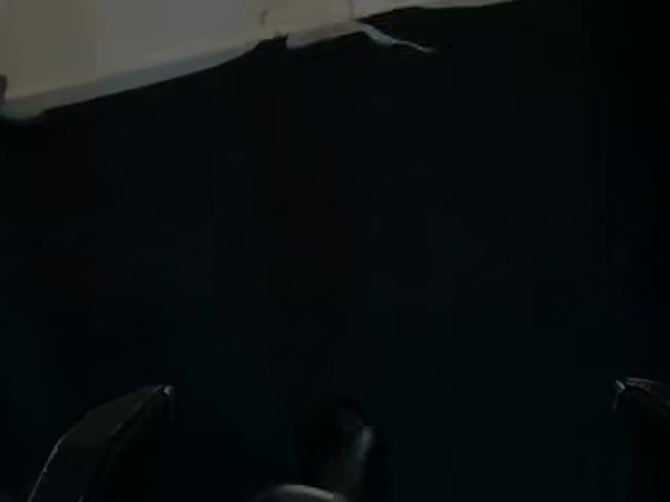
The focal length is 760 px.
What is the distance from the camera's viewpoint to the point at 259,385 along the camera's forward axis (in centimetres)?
66.0

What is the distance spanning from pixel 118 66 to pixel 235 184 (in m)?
0.177

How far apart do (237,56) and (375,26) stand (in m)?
0.134

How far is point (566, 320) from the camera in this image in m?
0.661

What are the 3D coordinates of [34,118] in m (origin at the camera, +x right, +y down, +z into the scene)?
(-0.287, -0.127, 0.728)

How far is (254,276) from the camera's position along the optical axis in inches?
26.84

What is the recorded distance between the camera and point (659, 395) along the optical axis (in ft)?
0.328

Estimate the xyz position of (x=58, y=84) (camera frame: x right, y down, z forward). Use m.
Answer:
(-0.268, -0.161, 0.742)

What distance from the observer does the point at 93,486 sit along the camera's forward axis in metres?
0.080

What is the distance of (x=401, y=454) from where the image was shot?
2.080ft

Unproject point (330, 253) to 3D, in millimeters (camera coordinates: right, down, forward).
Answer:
(-4, 2, 682)

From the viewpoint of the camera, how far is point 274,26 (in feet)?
2.436

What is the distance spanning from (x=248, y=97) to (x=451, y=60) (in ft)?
0.631

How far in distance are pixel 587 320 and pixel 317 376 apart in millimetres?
242

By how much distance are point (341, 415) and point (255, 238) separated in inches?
6.94

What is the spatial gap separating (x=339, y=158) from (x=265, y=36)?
146 millimetres

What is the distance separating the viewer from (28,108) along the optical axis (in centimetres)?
73.3

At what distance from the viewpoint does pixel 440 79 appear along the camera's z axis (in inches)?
27.99
